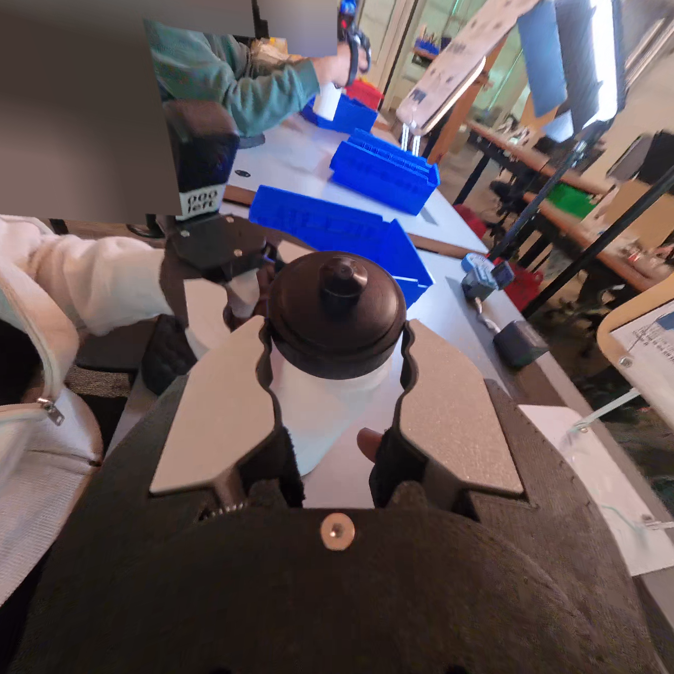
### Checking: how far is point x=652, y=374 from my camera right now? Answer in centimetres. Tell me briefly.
Around 34.7 centimetres.

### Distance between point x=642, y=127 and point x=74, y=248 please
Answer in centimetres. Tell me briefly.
Just about 619.0 centimetres.

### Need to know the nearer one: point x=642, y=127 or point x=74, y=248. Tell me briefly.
Point x=74, y=248 is closer to the camera.

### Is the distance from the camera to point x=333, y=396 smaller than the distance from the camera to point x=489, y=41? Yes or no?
Yes.

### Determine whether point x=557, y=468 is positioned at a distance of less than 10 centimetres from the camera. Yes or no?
Yes.

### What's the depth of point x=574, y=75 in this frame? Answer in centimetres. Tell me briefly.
Maybe 55.5 centimetres.

